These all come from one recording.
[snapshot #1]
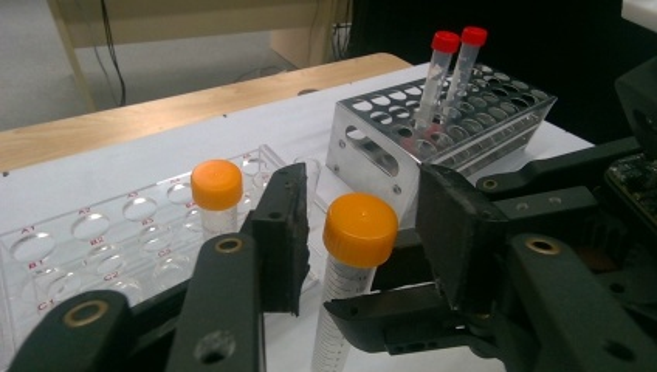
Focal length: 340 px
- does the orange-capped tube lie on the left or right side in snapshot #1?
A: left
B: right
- A: left
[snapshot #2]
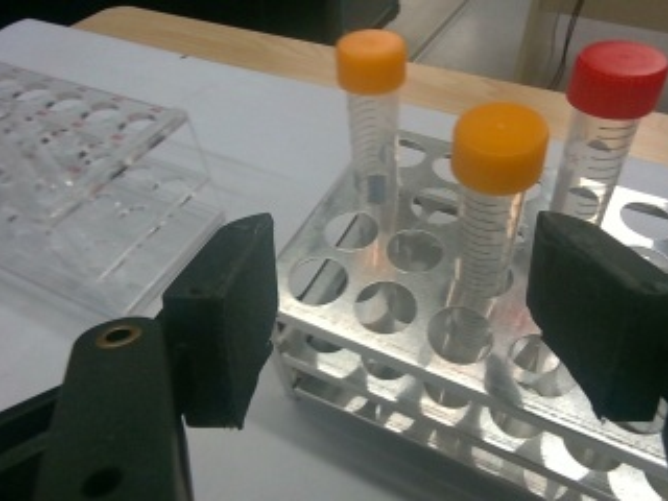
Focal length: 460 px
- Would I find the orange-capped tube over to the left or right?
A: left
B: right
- B: right
